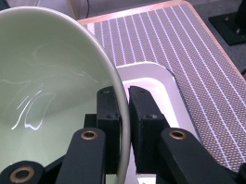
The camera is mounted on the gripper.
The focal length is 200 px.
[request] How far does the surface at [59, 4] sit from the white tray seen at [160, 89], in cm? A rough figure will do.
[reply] 189
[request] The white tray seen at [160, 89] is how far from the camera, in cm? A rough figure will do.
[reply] 22
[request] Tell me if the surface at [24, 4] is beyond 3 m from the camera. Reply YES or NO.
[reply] NO
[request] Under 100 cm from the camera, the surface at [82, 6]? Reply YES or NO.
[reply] NO
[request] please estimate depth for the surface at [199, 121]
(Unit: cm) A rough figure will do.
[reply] 20
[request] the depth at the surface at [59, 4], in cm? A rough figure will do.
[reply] 181
